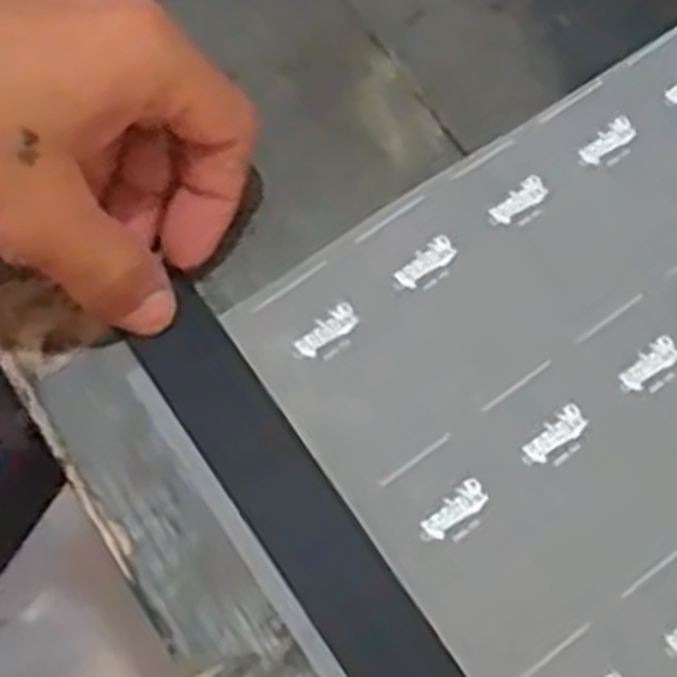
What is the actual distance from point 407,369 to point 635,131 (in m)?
0.107

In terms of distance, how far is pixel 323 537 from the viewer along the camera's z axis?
342mm

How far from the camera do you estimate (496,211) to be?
362 mm

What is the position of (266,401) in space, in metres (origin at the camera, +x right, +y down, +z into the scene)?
(-0.021, 0.018, 0.350)

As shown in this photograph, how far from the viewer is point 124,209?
0.343 metres

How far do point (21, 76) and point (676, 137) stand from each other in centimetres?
20.8

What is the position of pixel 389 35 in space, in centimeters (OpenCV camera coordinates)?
(1.7, -9.9, 38.1)

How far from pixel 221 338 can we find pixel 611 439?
0.381 feet

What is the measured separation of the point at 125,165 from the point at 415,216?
88 mm

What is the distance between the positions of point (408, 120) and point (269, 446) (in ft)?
0.359

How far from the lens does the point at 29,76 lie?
0.270m

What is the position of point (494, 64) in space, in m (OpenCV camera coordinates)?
(0.051, -0.089, 0.377)

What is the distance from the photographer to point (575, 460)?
34.4cm

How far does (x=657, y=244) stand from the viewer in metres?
0.363

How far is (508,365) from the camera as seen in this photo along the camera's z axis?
1.150 ft

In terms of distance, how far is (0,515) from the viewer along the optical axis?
0.653 metres

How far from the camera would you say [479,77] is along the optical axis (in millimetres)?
375

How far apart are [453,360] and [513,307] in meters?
0.025
